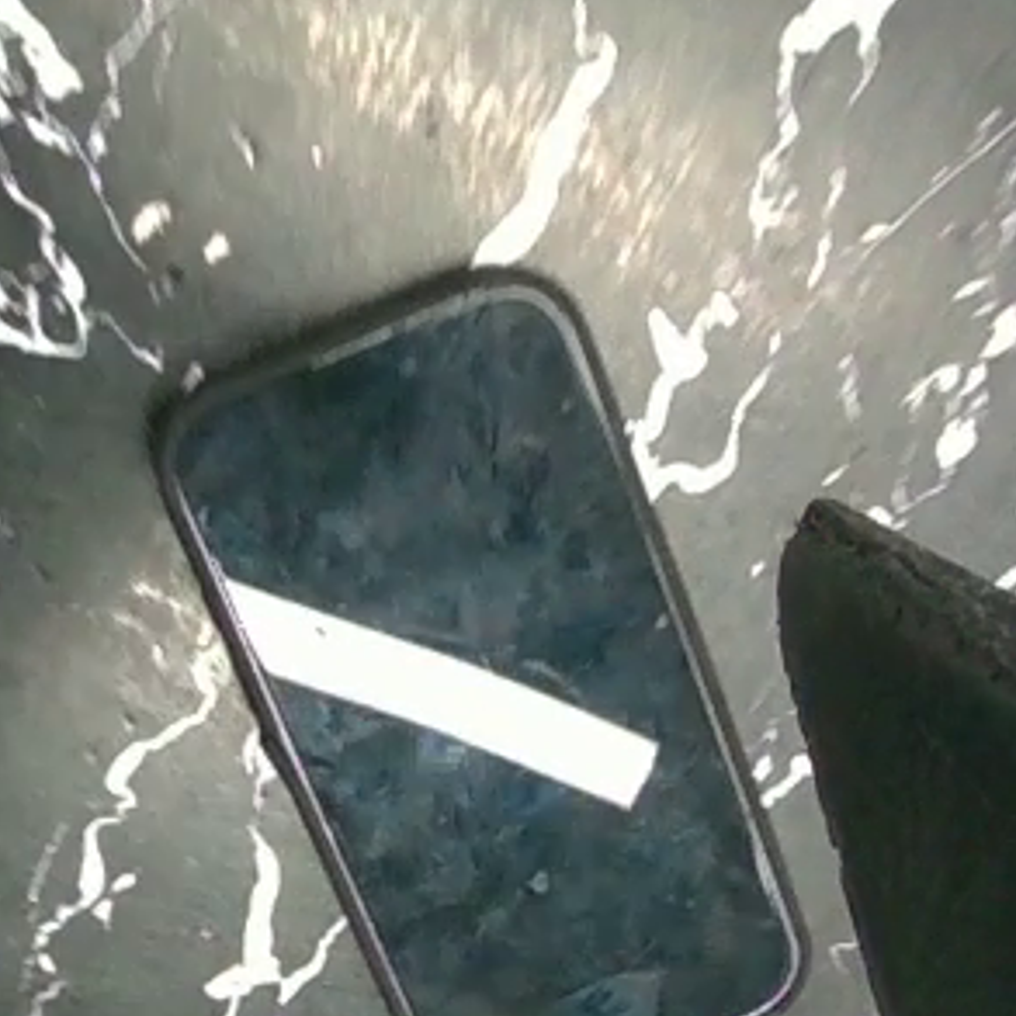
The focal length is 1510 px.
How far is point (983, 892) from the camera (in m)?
0.10
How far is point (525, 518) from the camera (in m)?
0.26
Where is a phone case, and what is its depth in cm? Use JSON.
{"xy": [473, 286], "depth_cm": 25.4}
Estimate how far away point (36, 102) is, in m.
0.24
